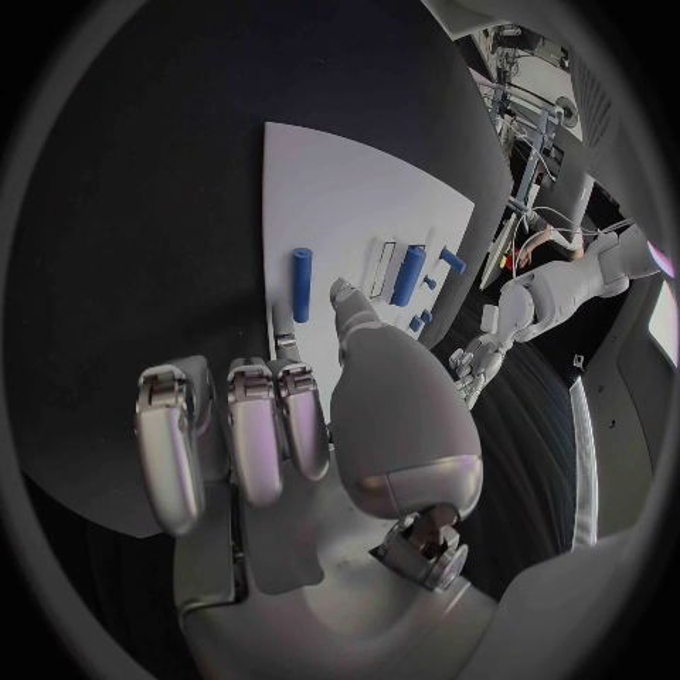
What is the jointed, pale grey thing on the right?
Another robot arm

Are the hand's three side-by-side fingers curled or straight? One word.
Curled

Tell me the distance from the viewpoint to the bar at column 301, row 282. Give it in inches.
5.4 inches.

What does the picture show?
A metallic robot hand reaches over a white board with blue pieces on a dark table, with another robot arm and some equipment off to the right.

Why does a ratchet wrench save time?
It lets you keep turning a fastener without lifting the tool off and repositioning it after each stroke.

